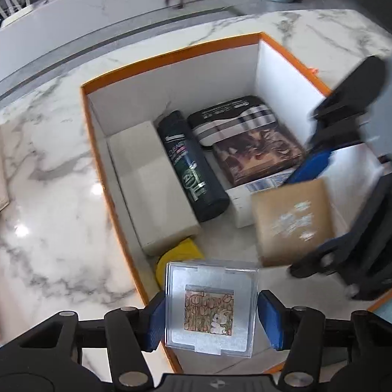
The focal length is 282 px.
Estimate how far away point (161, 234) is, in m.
0.259
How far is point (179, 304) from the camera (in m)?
0.132
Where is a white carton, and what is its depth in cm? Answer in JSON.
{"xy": [150, 190], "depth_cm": 27.5}
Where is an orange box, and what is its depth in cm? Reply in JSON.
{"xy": [178, 52], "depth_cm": 24.1}
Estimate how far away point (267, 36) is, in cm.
25.0
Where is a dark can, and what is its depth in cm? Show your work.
Position in the image: (194, 167)
Edges: (176, 173), (206, 158)
Size in pixels = √((206 - 176)² + (173 - 158)²) = 34 px
Real size ≈ 3.5 cm
Distance from the camera = focal length · real size / size in pixels = 282 · 3.5 / 34 = 29.0 cm
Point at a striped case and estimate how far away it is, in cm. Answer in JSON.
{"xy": [234, 117], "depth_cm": 31.6}
